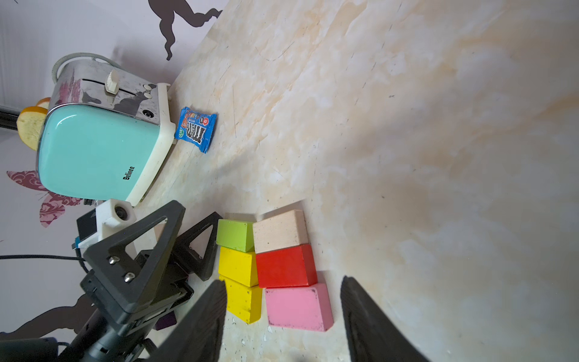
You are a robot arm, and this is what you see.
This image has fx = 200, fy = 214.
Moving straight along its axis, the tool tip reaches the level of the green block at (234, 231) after 12.6 centimetres.
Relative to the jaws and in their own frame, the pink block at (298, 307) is 1.3 centimetres to the right, 8.2 centimetres down and 4.4 centimetres forward.
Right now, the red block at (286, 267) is 9.5 centimetres from the gripper tips.
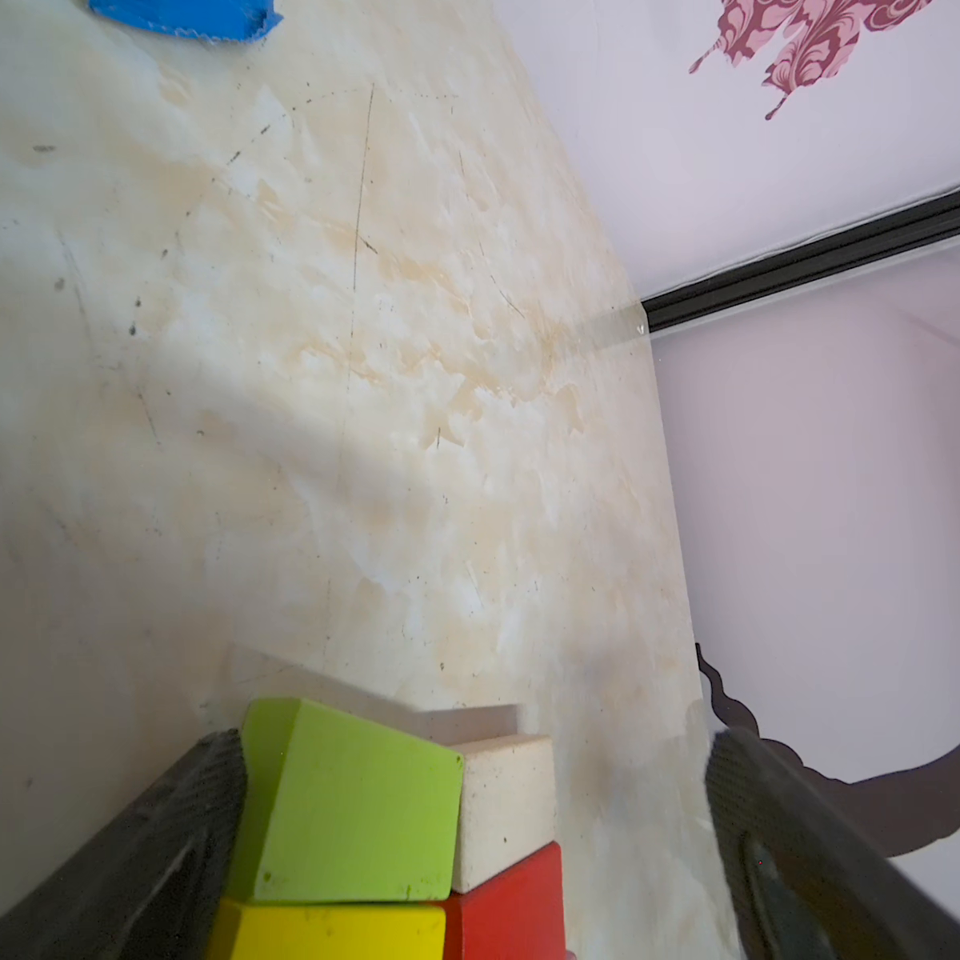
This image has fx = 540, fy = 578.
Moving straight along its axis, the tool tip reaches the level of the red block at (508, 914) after 1.4 centimetres.
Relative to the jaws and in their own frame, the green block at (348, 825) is 2.3 centimetres to the left, 1.5 centimetres down and 0.1 centimetres back.
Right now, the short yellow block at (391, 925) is 4.0 centimetres from the gripper tips.
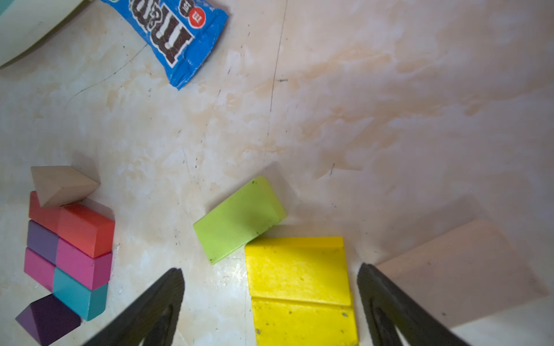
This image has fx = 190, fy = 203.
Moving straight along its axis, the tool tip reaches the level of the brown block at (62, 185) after 8.4 centimetres.
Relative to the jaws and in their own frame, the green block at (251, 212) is 1.3 centimetres to the left, 0.7 centimetres up and 3.7 centimetres forward.
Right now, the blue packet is 16.7 centimetres from the gripper tips.
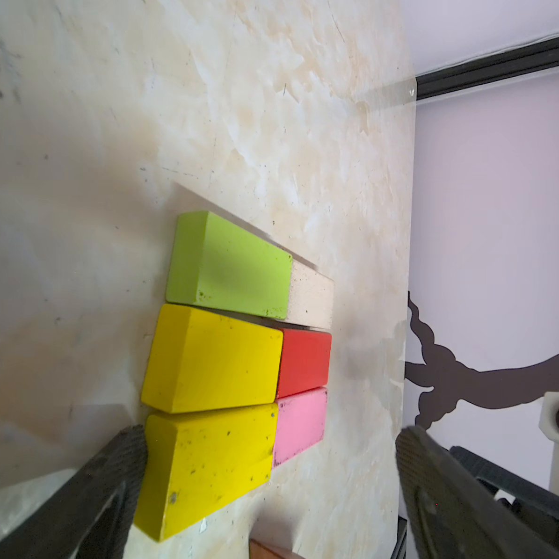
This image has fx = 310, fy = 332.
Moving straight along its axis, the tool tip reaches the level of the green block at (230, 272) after 3.5 centimetres.
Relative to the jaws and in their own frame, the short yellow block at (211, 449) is 1.8 centimetres to the left, 0.9 centimetres down and 0.5 centimetres forward.
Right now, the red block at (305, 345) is 7.0 centimetres from the gripper tips.
